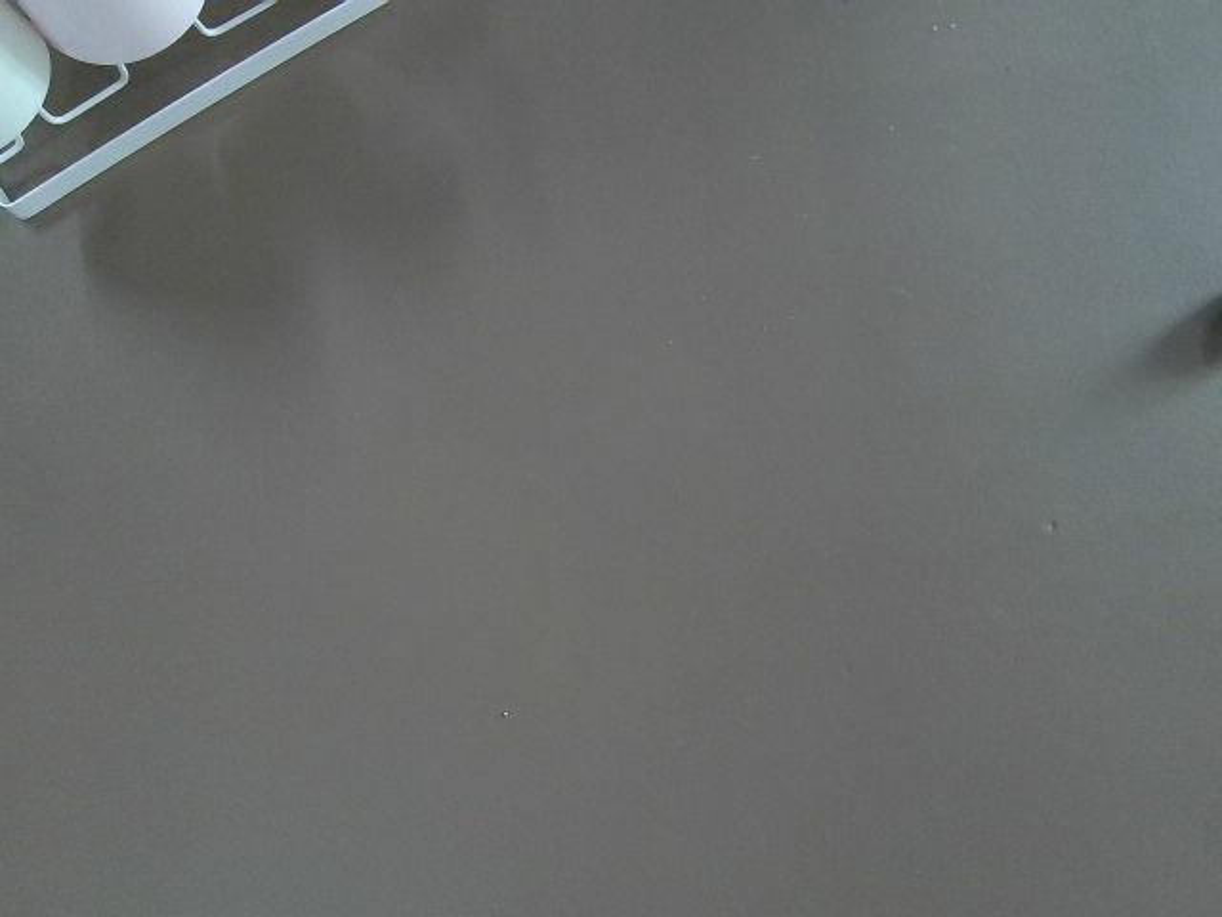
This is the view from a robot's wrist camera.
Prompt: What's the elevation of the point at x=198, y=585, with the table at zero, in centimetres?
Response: 0.0 centimeters.

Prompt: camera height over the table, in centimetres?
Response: 42.8 centimeters.

